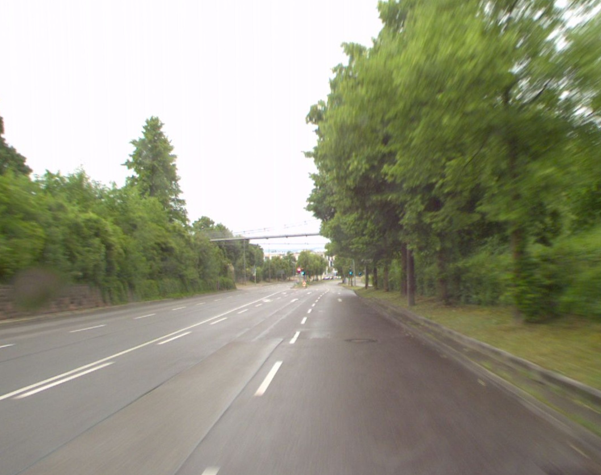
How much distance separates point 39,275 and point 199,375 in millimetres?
18797

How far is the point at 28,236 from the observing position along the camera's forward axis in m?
23.5

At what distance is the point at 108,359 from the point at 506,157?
889cm

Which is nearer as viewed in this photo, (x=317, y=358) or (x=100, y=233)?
(x=317, y=358)

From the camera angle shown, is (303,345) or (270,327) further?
(270,327)

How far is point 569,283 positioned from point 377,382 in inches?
198

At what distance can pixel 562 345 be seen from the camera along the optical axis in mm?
7992

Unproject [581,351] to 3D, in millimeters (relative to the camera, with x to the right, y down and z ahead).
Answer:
(3904, 1561, 7278)

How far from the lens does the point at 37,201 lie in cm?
2731

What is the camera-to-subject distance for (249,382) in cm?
827

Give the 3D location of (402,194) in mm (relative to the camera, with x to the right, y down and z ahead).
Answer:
(3335, -1336, 17601)

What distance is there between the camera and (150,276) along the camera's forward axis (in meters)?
40.4

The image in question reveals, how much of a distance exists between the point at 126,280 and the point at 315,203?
42.8ft

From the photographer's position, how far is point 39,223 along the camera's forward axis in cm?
2489

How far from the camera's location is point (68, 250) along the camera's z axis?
27585mm

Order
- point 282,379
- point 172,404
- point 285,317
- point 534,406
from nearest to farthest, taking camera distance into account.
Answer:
1. point 534,406
2. point 172,404
3. point 282,379
4. point 285,317

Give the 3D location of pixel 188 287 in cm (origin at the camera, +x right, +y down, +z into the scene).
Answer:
(-970, 450, 4940)

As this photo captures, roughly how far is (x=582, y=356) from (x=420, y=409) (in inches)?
105

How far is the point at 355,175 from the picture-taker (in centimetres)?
1756

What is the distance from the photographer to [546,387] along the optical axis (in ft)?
20.9

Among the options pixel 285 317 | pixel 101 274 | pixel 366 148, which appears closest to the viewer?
pixel 366 148

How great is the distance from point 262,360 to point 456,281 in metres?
10.5

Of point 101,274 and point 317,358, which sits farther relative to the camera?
point 101,274
